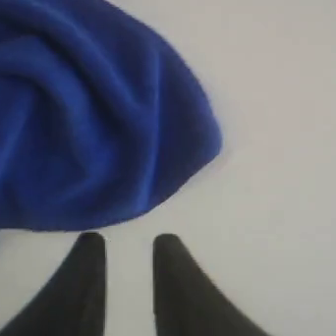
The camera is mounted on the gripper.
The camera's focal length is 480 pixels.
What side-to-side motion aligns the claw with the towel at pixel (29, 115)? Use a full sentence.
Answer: In the left-right direction, the towel at pixel (29, 115) is displaced from the claw by 0.050 meters to the left.
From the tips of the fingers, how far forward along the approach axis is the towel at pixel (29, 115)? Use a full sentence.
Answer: Along the gripper's pointing direction, the towel at pixel (29, 115) lies ahead of the fingertips by 0.141 meters.
